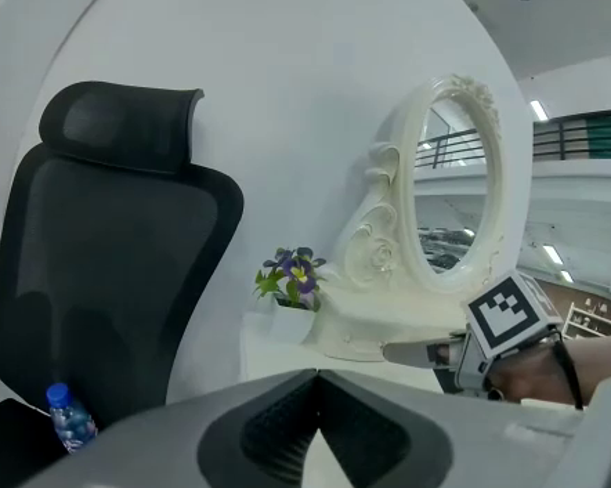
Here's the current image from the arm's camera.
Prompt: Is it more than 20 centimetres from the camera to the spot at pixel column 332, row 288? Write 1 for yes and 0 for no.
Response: 1

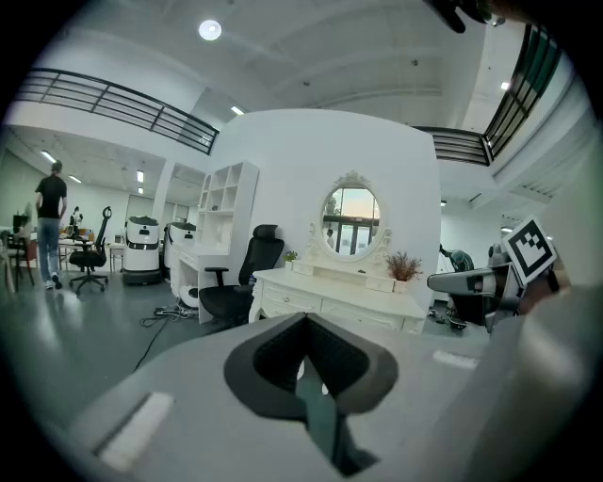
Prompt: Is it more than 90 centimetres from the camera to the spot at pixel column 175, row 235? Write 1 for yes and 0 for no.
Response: 1

